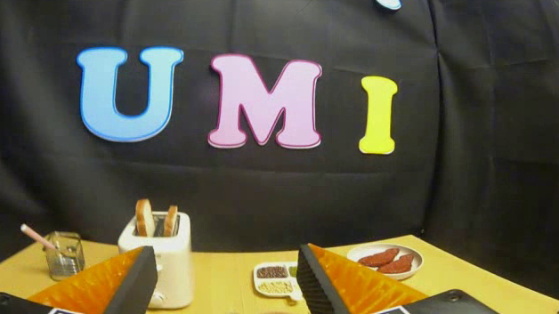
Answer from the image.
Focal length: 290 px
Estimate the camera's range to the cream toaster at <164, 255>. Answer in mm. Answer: about 399 millimeters
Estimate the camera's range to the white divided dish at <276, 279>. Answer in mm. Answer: about 557 millimeters
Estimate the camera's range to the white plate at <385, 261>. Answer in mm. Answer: about 651 millimeters
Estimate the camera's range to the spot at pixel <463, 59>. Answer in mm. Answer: about 1000 millimeters
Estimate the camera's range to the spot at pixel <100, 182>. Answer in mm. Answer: about 658 millimeters
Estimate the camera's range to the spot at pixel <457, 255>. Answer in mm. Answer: about 979 millimeters
